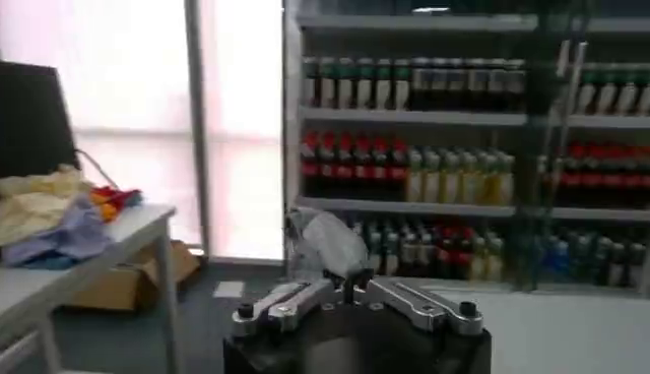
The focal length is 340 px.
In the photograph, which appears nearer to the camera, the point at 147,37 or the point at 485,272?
the point at 485,272

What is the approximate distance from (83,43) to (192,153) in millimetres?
860

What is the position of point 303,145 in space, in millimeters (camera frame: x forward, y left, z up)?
(1382, 94, 187)

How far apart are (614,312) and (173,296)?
3.706 feet

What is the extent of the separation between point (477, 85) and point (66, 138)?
1.409 metres

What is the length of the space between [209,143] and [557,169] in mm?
1725

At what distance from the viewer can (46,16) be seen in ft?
6.170

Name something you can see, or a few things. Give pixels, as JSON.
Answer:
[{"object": "pinched grey cloth", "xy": [327, 245]}]

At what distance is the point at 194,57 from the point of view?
185.5cm

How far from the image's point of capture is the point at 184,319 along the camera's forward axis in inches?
66.70

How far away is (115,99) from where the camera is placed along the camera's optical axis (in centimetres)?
197.5

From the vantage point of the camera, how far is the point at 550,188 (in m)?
1.186

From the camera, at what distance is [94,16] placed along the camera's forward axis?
1.867 meters

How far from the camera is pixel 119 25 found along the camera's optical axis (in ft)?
6.142

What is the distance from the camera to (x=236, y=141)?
6.477 feet

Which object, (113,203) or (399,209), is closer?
(113,203)

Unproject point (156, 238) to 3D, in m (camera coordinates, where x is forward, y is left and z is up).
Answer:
(1.031, 0.522, -0.145)

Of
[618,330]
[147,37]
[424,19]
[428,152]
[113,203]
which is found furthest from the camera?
[147,37]
